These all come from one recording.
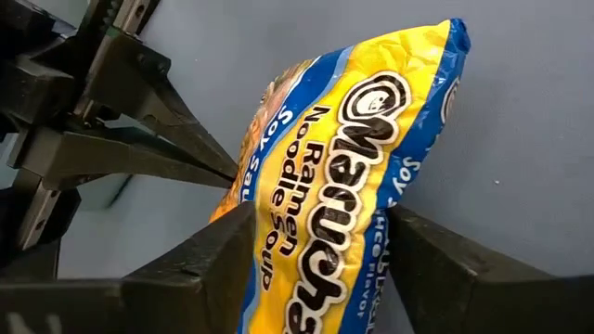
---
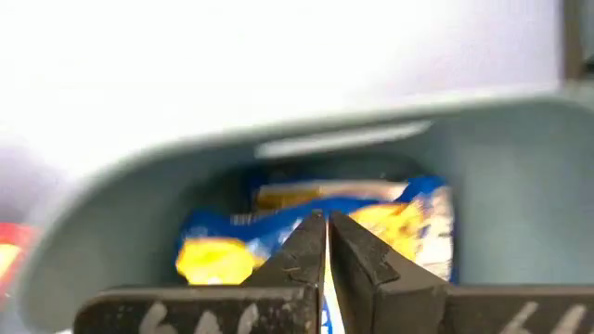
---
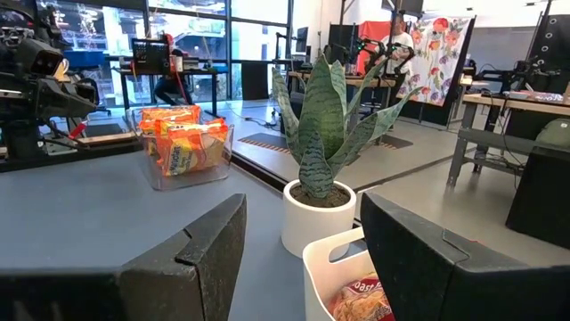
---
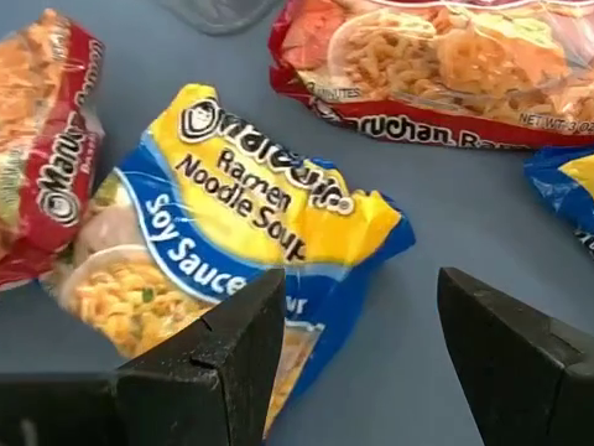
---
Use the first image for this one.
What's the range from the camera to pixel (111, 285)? 3.4 centimeters
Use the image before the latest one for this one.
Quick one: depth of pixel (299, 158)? 35.3 centimeters
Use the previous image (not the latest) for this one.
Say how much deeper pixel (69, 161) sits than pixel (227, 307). 46.7 centimeters
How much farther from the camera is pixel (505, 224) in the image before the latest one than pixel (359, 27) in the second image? 181.4 centimeters
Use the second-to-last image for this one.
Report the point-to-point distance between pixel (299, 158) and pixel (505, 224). 230.3 centimeters
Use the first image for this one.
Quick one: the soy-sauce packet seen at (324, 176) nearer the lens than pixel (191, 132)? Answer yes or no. yes
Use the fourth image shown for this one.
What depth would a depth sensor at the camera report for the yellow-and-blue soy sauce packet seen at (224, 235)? 13.9 centimeters
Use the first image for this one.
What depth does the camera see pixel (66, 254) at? 38.7 centimeters
